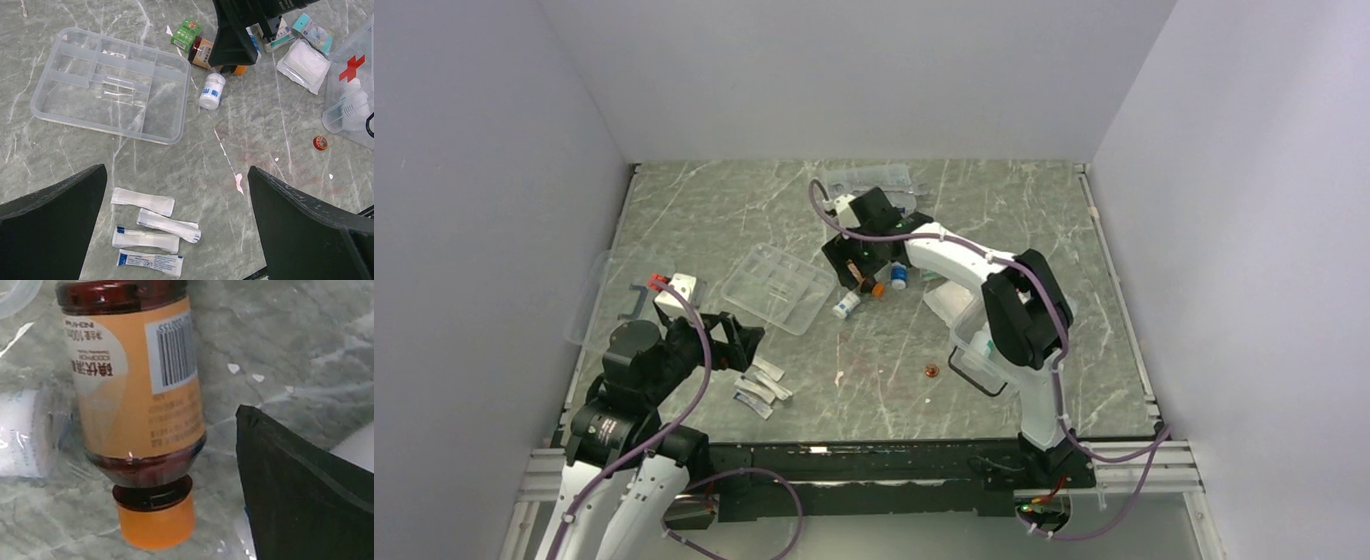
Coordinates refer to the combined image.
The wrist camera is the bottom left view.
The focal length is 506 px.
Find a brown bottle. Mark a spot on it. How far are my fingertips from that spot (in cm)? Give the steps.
Where the fingertips would meet: at (102, 416), depth ≈ 14.9 cm
Brown bottle: at (132, 384), depth ≈ 15.8 cm
Forward = object depth - fingertip depth = 15.8 - 14.9 = 0.9 cm
Right of the fingertips ≈ 0.9 cm
Down from the fingertips ≈ -0.9 cm
Total distance = sqrt(forward^2 + right^2 + down^2) = sqrt(0.9^2 + 0.9^2 + (-0.9)^2) = 1.6 cm
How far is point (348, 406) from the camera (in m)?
0.200
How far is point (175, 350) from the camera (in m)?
0.160
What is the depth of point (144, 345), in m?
0.155
